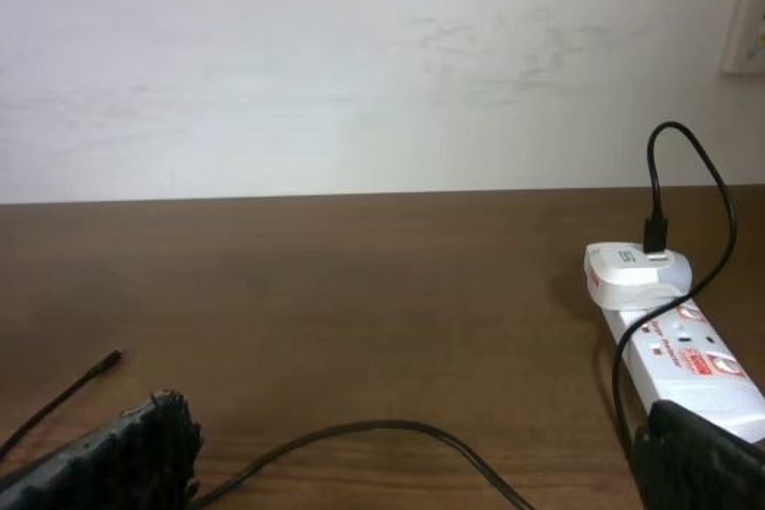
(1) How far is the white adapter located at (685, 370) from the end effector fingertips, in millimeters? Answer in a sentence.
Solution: The gap from the gripper tips to the white adapter located at (685, 370) is around 264 millimeters.
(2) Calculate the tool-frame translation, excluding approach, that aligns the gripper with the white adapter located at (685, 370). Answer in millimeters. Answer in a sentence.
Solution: The in-plane displacement from the gripper axis to the white adapter located at (685, 370) amounts to 165 millimeters right and 123 millimeters down.
